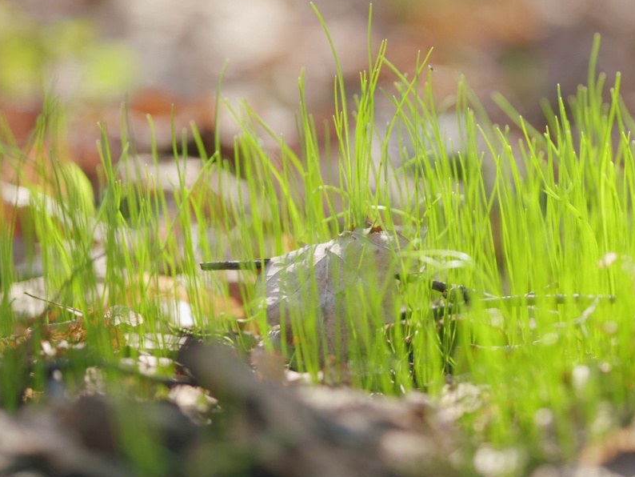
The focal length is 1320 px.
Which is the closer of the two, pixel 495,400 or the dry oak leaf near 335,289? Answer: pixel 495,400
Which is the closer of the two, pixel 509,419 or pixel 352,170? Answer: pixel 509,419
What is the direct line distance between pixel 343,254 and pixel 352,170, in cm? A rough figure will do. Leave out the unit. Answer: 3
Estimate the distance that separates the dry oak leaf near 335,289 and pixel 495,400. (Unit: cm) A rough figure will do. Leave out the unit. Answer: 8
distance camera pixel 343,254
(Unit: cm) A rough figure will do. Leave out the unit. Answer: 41
